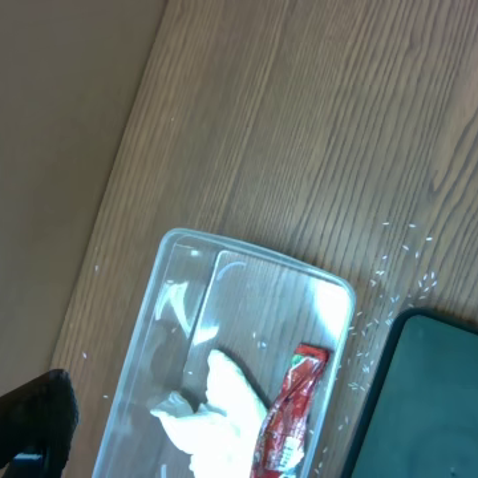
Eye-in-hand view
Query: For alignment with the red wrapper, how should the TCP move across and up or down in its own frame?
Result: Left by 0.2 centimetres; down by 28.3 centimetres
